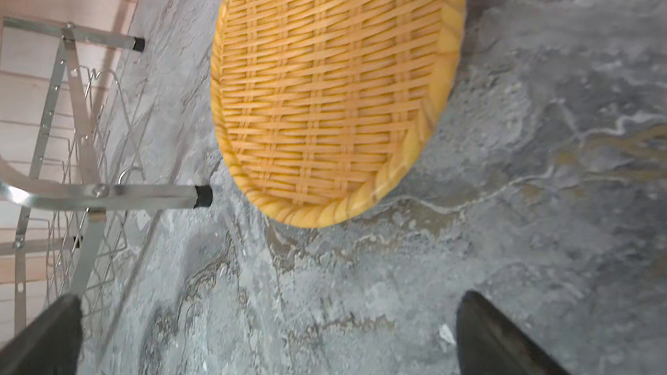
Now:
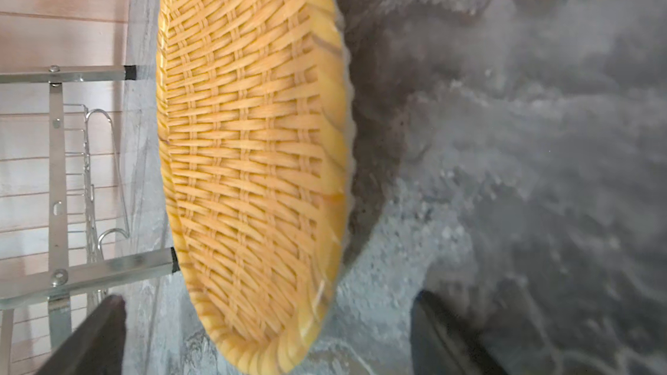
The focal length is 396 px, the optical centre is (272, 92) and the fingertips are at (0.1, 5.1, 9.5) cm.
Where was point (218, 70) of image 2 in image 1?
[291, 17]
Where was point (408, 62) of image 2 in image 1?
out of view
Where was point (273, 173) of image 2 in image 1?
[357, 80]
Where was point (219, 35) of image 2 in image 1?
out of view
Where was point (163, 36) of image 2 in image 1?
out of view
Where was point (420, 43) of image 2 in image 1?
out of view
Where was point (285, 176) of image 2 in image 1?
[374, 77]
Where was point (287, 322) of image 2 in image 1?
[378, 168]
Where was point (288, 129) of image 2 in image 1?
[381, 41]
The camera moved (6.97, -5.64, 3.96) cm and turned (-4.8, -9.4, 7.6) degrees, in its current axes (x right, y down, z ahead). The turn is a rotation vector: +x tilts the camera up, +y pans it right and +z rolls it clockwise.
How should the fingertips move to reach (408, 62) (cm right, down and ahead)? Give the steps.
In image 1: out of view, so can't triangulate
Depth by eye ~ 9.8 cm
Right of the camera = (x - centre x) * depth / focal length = (408 - 272) * 9.8 / 396 = 3.4 cm
Down from the camera = (y - centre y) * depth / focal length = (62 - 92) * 9.8 / 396 = -0.7 cm
Offset = (right, down, depth) - fingertips = (3.4, -0.7, 9.8) - (0.1, 5.1, 9.5) = (3.3, -5.8, 0.3) cm
Between the fingers? no
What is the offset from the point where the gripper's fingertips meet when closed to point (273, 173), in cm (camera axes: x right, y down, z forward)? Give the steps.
In image 1: (357, 80)
Lens distortion: small
Corrected for the turn = (357, 80) rotated by (4.8, 9.4, -7.6) degrees = (424, 29)
Shift in x = 424 - 273 = 151 px
Pixels from centre = 424 - 272 = 152 px
Depth = (focal length * move right - pixels from centre * move ahead) / shift = (396 * 6.97 - 152 * 3.96) / 151 = (2760.12 - 601.92) / 151 = 2158.2 / 151 = 14.3 cm
Right of the camera ~ 0.0 cm
Down from the camera ~ 2.7 cm
Offset = (right, down, depth) - fingertips = (0.0, 2.7, 14.3) - (0.1, 5.1, 9.5) = (-0.1, -2.4, 4.8) cm
Between the fingers? no
